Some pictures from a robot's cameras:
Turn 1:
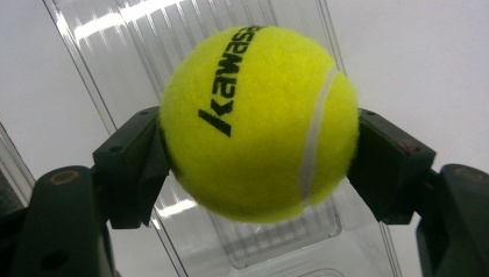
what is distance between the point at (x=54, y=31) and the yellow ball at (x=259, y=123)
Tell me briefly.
It's about 0.168m.
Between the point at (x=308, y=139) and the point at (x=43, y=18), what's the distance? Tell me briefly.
approx 0.186m
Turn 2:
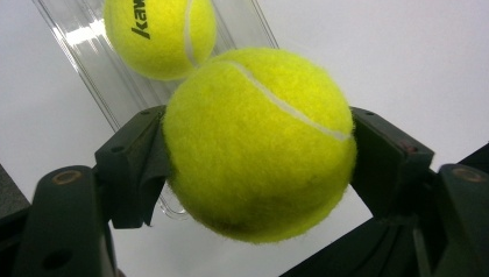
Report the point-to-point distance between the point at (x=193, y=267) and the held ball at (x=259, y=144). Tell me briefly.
About 0.193m apart.
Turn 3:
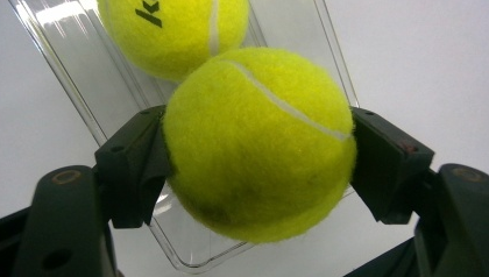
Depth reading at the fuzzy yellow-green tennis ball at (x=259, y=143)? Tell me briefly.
I'd estimate 0.070m.
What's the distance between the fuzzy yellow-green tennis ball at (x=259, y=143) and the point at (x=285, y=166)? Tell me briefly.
About 0.010m.
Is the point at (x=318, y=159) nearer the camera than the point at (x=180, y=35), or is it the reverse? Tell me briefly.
Closer: the point at (x=318, y=159)
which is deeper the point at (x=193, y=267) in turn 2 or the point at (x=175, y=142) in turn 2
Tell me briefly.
The point at (x=193, y=267) in turn 2, by depth.
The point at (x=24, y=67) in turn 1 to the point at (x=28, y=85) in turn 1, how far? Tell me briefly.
It's about 0.011m.
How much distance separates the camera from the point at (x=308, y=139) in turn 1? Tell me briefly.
It's roughly 0.073m from the lens.
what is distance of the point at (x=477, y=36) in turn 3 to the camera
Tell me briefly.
Looks like 0.199m.
